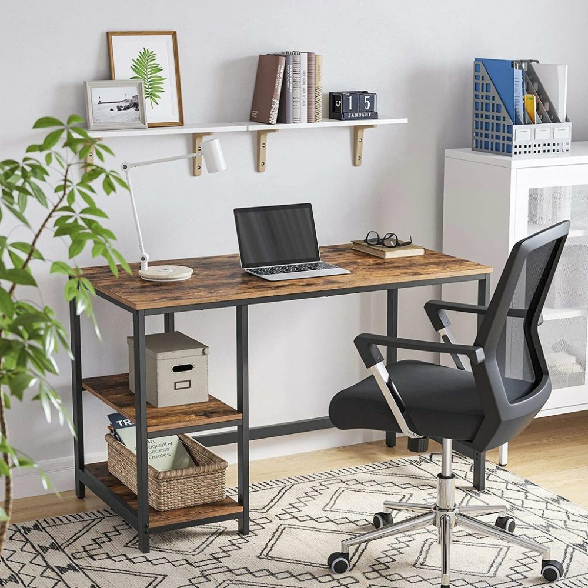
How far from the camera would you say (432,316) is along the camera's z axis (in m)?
2.89

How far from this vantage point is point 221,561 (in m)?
2.78

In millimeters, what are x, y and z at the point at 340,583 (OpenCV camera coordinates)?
(129, 807, 2660)

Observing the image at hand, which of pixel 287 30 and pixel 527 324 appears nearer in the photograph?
pixel 527 324

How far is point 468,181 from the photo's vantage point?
3584 mm

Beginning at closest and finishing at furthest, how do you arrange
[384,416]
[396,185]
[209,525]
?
1. [384,416]
2. [209,525]
3. [396,185]

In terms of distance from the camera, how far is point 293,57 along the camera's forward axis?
3238mm

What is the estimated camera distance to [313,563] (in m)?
2.77

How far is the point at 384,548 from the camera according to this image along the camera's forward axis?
2.88 meters

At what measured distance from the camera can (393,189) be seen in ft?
12.1

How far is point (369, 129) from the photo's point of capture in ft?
11.8

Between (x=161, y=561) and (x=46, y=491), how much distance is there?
69 cm

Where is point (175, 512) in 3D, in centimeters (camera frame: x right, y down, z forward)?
(-36, 66, 289)

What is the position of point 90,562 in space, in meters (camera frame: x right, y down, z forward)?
(-0.59, 0.78, 2.78)

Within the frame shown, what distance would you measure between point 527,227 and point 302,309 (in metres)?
0.87

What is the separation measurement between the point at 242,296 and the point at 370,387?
457 mm

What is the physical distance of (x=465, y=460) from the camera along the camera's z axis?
359cm

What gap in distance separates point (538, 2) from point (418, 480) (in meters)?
1.95

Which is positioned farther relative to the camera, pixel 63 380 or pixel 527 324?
pixel 63 380

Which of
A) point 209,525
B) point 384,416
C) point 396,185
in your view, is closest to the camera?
point 384,416

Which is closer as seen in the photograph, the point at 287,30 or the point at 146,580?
the point at 146,580

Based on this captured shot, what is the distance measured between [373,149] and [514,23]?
0.79 m

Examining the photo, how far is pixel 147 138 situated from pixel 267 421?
3.78ft
